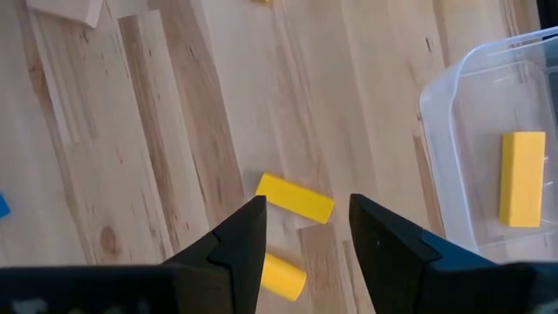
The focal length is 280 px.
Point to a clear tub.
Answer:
[497,140]

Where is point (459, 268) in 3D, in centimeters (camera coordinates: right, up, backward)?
(3.4, -2.1, -5.4)

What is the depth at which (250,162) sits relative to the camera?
0.29 meters

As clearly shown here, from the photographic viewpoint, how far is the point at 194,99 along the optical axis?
289mm

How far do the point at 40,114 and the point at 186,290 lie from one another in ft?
1.16

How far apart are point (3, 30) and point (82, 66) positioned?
0.09 m

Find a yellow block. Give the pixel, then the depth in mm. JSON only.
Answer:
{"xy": [523, 178], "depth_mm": 263}

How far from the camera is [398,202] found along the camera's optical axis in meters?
0.29

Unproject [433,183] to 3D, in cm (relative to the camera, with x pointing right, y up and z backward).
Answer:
(15.3, -2.6, -28.7)

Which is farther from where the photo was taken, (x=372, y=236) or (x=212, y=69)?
(x=212, y=69)

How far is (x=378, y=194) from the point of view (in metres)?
0.29

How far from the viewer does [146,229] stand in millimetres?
297

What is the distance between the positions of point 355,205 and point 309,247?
20.8 centimetres

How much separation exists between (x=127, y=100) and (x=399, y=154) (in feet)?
0.93

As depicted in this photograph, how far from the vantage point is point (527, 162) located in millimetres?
262

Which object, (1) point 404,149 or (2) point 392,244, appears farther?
(1) point 404,149

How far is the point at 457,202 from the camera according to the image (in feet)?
0.94

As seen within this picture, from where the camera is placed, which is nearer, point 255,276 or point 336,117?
point 255,276

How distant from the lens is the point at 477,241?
0.29 meters
